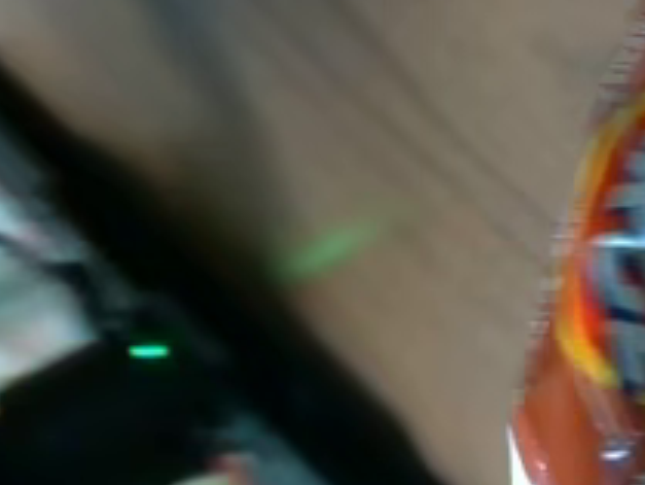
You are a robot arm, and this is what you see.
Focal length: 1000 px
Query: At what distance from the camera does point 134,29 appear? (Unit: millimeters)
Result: 351
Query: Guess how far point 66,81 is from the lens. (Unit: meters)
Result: 0.427
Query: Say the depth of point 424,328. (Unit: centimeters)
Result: 28.2
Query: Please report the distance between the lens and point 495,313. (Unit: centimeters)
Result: 24.9
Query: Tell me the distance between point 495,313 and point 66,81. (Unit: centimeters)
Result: 23.7
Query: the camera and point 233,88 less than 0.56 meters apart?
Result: yep
